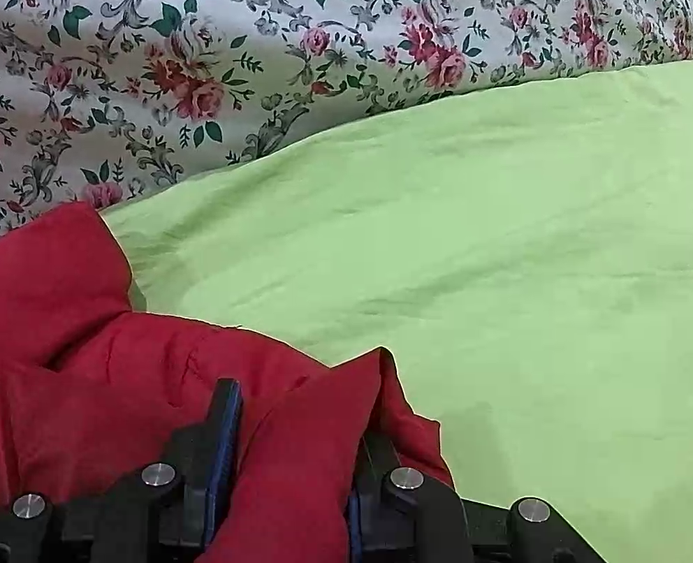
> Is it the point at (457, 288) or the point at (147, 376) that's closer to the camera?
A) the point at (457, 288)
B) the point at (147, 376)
B
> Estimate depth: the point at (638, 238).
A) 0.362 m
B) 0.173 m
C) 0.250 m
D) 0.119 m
B
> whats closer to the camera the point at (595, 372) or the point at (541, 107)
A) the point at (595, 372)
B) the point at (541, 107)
A
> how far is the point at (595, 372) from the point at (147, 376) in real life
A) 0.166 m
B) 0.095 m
A
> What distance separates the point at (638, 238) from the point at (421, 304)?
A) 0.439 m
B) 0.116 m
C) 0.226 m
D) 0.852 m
B
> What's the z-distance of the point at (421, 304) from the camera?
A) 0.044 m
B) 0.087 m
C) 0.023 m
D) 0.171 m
D
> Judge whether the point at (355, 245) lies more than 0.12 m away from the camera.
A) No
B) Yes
B
